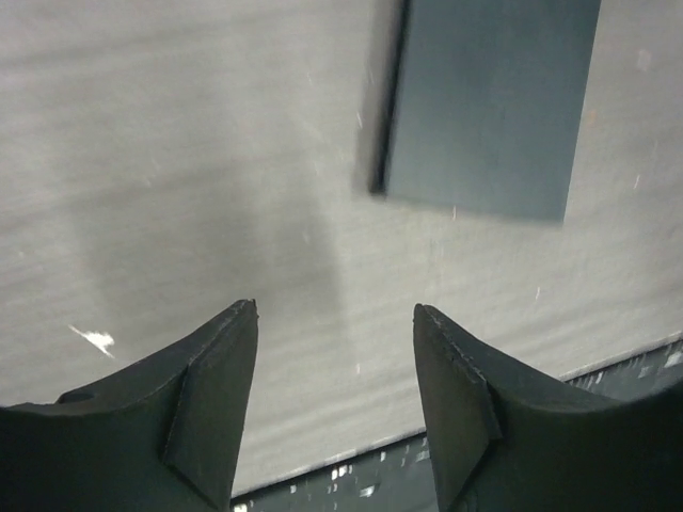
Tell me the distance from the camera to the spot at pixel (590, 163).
From the lens, the spot at pixel (590, 163) is about 27.0 cm away.
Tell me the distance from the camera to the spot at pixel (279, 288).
From the lens, the spot at pixel (279, 288) is about 23.5 cm away.
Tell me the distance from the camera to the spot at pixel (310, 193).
From the lens, the spot at pixel (310, 193) is about 23.3 cm away.
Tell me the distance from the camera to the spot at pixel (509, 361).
From the lens, the spot at pixel (509, 361) is about 9.7 cm away.
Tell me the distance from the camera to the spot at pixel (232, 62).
From the lens, the spot at pixel (232, 62) is about 21.8 cm away.
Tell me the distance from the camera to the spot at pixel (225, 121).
From the lens, the spot at pixel (225, 121) is about 22.0 cm away.
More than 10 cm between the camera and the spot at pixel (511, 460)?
Nope.
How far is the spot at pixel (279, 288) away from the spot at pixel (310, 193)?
distance from the spot at pixel (279, 288) to the spot at pixel (310, 193) is roughly 5.1 cm
